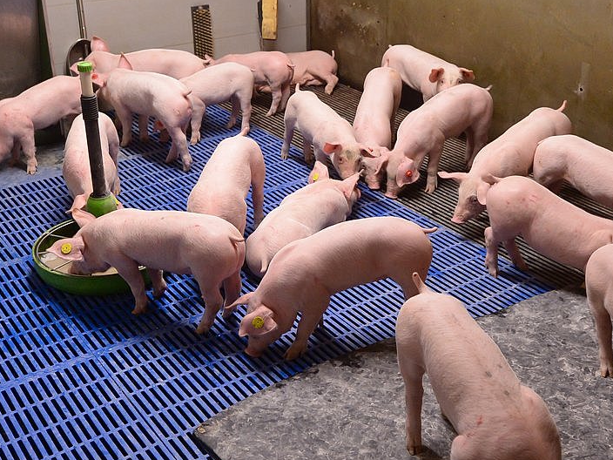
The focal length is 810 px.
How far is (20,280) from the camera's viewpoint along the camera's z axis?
4.32 meters

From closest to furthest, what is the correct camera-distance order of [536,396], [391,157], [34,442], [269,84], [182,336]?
[536,396] → [34,442] → [182,336] → [391,157] → [269,84]

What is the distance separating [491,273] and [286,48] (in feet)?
13.0

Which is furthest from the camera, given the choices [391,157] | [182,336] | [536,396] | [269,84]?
[269,84]

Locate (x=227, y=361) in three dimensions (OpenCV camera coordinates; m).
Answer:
(-0.36, 0.60, 3.67)

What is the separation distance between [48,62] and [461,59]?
3.12 meters

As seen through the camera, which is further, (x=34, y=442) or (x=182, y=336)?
(x=182, y=336)

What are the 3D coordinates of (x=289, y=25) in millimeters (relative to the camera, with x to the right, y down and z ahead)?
(-158, -1900, 7513)

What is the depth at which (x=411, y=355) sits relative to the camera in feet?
9.55

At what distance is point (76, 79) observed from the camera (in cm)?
572

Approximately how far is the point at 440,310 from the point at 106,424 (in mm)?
1434

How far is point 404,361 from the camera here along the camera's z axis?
2948 millimetres

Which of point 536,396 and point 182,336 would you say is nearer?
point 536,396

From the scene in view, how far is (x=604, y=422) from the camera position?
127 inches

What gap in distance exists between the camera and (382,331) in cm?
386

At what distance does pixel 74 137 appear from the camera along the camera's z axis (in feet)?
16.1

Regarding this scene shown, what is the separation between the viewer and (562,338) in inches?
148

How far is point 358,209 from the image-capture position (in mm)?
5007

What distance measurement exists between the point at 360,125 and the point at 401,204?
2.28ft

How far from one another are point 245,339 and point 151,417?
0.66 metres

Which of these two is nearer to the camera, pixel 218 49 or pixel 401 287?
pixel 401 287

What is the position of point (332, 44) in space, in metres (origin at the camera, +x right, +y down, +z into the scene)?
(0.24, -1.72, 7.52)

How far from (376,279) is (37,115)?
3.03 meters
